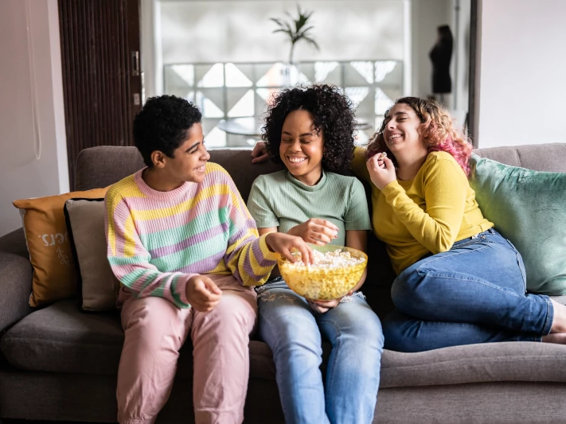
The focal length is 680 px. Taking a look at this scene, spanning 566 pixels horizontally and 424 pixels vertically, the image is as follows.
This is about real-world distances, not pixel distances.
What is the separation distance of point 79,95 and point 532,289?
10.1 feet

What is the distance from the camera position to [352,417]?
64.8 inches

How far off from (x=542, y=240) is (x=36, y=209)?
1595mm

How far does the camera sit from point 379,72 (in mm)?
4740

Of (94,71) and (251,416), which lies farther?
(94,71)

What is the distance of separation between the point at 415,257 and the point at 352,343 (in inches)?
17.5

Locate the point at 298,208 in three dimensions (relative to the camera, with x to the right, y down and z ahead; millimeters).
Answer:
(47, -10, 2093)

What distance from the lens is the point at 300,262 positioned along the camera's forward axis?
5.89 ft

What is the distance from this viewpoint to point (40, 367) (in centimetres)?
188

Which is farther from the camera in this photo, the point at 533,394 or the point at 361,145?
the point at 361,145

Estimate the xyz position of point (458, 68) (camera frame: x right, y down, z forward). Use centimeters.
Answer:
(116, -95, 446)

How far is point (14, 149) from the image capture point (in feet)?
13.1

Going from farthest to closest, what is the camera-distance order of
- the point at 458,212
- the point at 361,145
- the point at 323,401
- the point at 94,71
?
the point at 94,71
the point at 361,145
the point at 458,212
the point at 323,401

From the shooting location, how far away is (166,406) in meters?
1.87

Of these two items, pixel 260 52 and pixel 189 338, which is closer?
pixel 189 338

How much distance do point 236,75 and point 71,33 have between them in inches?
45.0

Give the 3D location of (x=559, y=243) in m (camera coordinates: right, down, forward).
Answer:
(0.88, 0.10, 2.13)

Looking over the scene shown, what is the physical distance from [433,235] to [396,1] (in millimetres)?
3089

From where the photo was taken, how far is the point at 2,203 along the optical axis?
13.2 feet

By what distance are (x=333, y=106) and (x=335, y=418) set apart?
962mm

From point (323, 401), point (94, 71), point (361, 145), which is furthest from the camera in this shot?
point (94, 71)

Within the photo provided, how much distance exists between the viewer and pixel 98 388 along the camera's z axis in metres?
1.88

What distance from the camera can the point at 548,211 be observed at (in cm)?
214
